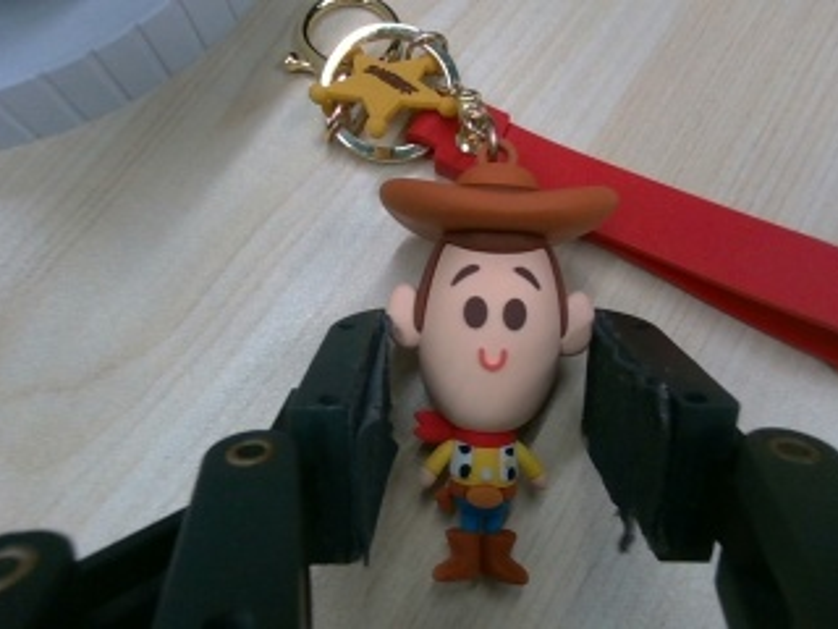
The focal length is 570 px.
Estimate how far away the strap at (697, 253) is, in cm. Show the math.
Physical size ≈ 1.8 cm
Edge pixels: (681, 287), (722, 205)
Size in pixels = √((722 - 681)² + (287 - 205)²) = 92 px
Distance = focal length · physical size / size in pixels = 570 · 1.8 / 92 = 11.2 cm
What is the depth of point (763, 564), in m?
0.059
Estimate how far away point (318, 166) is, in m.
0.121
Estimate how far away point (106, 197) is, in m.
0.117
